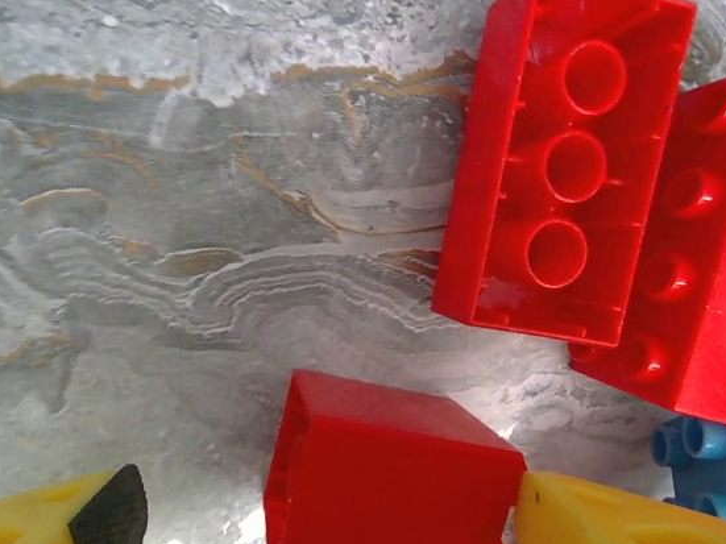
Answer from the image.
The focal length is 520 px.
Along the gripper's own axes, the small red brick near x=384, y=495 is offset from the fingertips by 0.4 inches right, 0.3 inches up and 0.2 inches back.
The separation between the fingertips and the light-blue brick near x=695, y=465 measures 3.2 inches.
